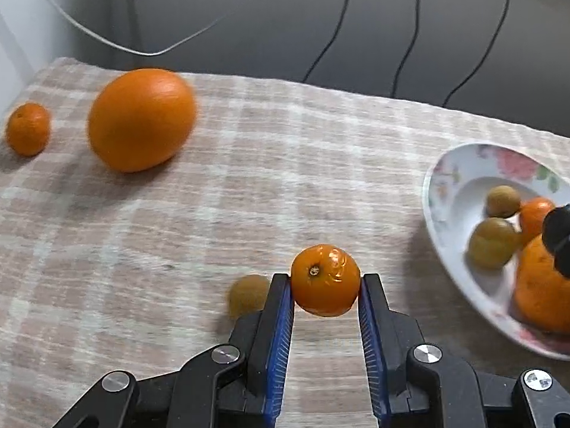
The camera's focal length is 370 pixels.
What's the minimum gripper opening that fits around the tiny tangerine located at (325, 274)? -> 2.2 centimetres.
How far is the tiny tangerine located at (325, 274) from where the picture was taken? -> 11.0 centimetres.
